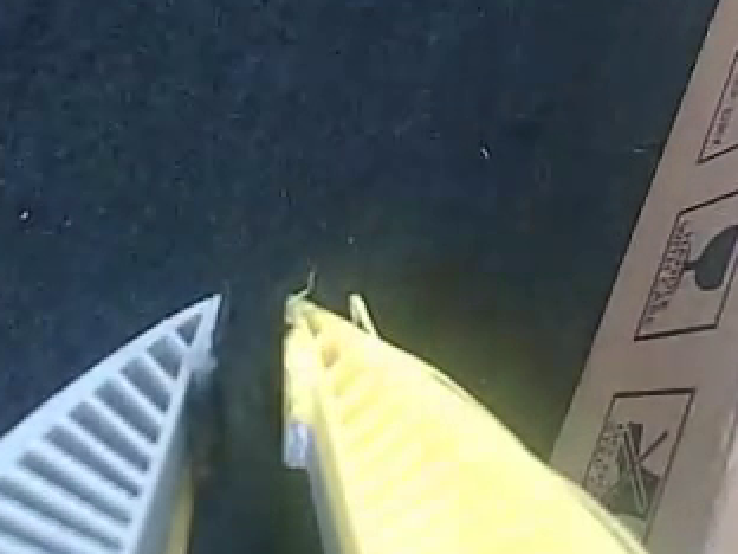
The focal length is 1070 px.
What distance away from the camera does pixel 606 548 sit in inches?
3.62

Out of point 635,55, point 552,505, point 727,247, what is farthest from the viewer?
point 635,55

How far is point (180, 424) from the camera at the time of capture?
0.371ft

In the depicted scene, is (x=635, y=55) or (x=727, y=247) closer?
(x=727, y=247)

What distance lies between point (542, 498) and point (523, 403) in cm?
7.6

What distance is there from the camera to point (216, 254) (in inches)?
6.39

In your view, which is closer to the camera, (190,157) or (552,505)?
(552,505)

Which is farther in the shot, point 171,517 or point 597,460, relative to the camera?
point 597,460

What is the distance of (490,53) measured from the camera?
0.18m

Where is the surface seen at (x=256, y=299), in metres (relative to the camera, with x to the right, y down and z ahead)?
(-0.017, 0.003, 0.163)

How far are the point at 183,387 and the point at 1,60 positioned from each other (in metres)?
0.07

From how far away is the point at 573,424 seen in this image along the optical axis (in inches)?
6.74

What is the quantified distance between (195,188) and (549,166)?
5.9 cm

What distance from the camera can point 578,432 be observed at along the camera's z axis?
16.8 centimetres

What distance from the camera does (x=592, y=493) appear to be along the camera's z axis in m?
0.15

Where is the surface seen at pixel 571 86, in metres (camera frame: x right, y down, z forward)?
(0.034, -0.032, 0.182)

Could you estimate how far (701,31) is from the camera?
190 millimetres

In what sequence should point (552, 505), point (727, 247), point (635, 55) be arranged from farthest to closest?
point (635, 55)
point (727, 247)
point (552, 505)

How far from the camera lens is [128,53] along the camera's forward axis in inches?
6.36

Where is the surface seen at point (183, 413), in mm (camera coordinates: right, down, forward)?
(-19, 14, 115)

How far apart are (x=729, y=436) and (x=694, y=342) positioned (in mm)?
19

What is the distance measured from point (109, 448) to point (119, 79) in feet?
0.24
